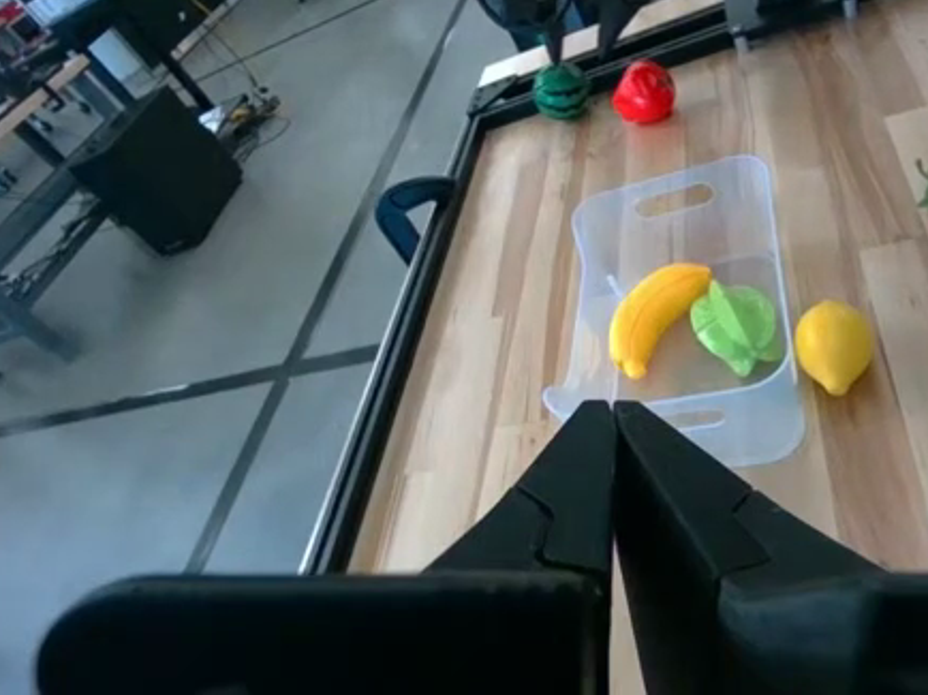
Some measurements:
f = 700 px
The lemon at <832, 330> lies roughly 12.7 inches from the fingertips.
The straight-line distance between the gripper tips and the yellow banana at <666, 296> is 14.3 inches.
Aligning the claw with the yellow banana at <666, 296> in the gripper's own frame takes 2.4 inches to the right and 3.6 inches down.
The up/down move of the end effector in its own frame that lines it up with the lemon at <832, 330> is 3.5 inches down.
